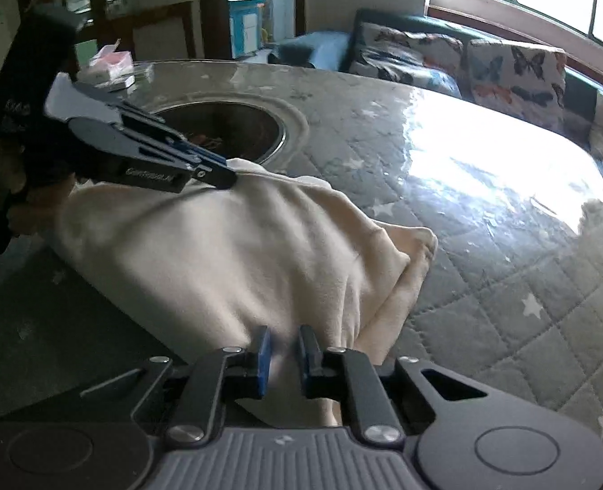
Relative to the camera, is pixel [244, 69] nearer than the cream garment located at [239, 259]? nope
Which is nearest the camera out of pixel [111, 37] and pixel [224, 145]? pixel [224, 145]
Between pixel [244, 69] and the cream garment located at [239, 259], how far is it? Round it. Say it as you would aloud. fifty-three centimetres
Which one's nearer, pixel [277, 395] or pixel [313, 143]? pixel [277, 395]
